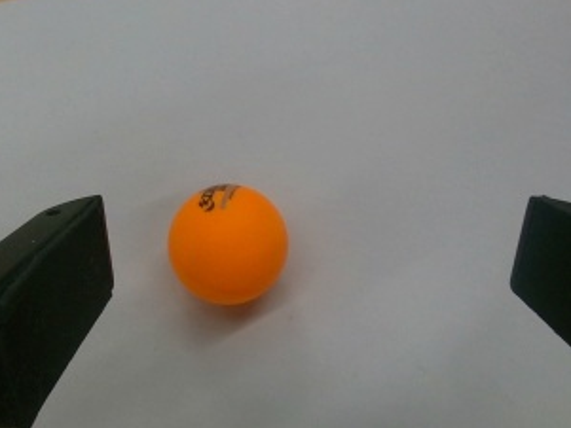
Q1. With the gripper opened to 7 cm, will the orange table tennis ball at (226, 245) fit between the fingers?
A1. yes

